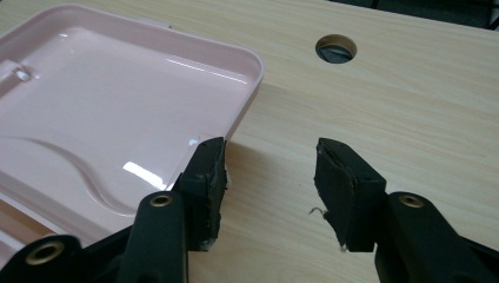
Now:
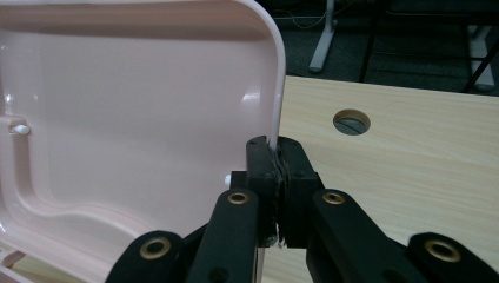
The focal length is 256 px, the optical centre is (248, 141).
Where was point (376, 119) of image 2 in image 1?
[363, 48]
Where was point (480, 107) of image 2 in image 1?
[484, 44]
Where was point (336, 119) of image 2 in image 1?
[320, 45]
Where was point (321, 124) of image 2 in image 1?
[302, 48]
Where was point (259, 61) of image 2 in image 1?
out of view
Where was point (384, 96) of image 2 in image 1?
[378, 22]
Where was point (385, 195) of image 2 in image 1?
[355, 129]
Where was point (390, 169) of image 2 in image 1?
[366, 103]
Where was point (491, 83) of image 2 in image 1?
out of view
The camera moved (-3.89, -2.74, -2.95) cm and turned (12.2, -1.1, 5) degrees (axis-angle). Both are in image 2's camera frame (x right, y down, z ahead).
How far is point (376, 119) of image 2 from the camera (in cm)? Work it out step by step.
Same point in image 1: (363, 48)
Lens distortion: small
Corrected for the turn = (363, 48) rotated by (-12.2, 1.1, -5) degrees = (357, 96)
Disparity in y = 96 − 119 = -23 px
Pixels from centre = 96 − 141 = -45 px
Depth = (focal length × move down − pixels from centre × move ahead) / disparity = (256 × (-2.74) − (-45) × (-2.95)) / (-23) = (-701.44 − 132.75) / (-23) = -834.19 / (-23) = 36.3 cm
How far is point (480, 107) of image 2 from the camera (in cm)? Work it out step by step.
Same point in image 1: (484, 44)
Lens distortion: small
Corrected for the turn = (484, 44) rotated by (-12.2, 1.1, -5) degrees = (471, 82)
Disparity in y = 82 − 107 = -25 px
Pixels from centre = 82 − 141 = -59 px
Depth = (focal length × move down − pixels from centre × move ahead) / disparity = (256 × (-2.74) − (-59) × (-2.95)) / (-25) = (-701.44 − 174.05) / (-25) = -875.49 / (-25) = 35.0 cm
